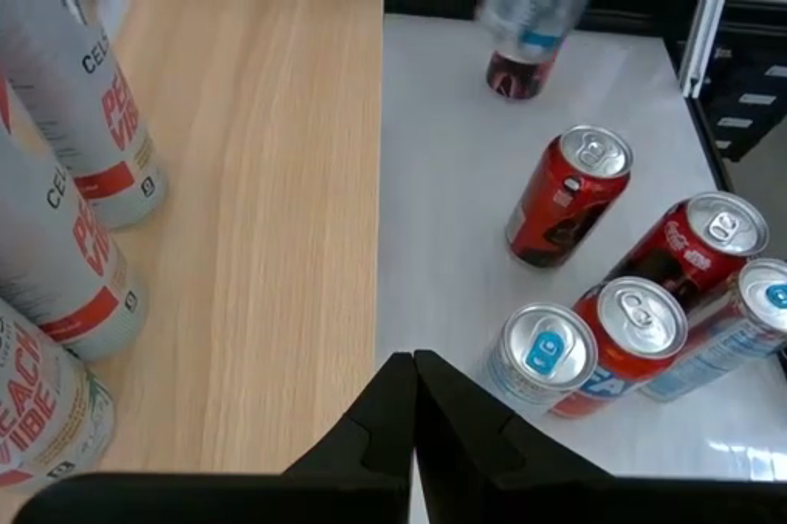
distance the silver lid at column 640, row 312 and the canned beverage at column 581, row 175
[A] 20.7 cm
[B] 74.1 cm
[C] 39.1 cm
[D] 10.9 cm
D

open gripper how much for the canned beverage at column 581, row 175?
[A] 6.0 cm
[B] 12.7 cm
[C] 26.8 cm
A

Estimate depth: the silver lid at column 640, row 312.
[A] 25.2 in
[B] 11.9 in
B

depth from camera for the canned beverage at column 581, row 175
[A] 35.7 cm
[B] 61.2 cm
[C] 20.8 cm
A

